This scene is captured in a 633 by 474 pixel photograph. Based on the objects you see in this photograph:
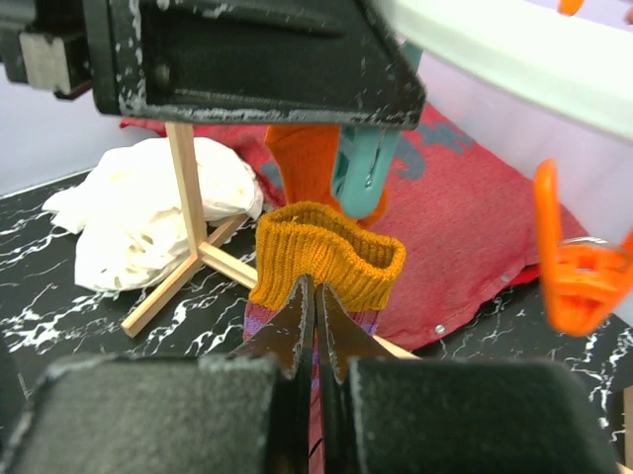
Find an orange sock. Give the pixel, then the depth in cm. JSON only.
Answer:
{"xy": [307, 157], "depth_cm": 16.9}

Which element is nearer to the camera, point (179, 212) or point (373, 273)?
point (373, 273)

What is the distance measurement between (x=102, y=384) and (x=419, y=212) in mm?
448

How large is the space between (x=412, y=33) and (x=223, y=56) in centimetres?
4.7

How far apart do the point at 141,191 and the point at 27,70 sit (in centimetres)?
47.3

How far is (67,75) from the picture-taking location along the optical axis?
2.93 inches

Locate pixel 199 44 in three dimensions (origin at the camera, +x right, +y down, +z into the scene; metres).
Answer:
(-0.028, -0.046, 0.089)

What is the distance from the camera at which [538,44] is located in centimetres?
7.5

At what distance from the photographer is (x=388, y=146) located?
124mm

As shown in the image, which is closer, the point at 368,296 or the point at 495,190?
the point at 368,296

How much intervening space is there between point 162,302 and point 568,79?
0.498 meters

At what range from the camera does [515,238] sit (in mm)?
501

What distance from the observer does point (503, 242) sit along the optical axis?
48.8 cm

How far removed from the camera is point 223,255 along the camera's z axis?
0.503 m

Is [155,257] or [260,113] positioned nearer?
[260,113]

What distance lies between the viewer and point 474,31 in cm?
8.2

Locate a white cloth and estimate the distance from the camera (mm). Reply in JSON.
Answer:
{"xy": [139, 207], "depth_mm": 494}

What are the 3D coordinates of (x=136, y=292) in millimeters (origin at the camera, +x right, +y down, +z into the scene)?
(-240, 68, 504)

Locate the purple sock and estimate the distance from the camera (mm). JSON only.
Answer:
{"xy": [326, 260], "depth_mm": 145}

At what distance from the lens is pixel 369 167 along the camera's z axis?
0.126 m
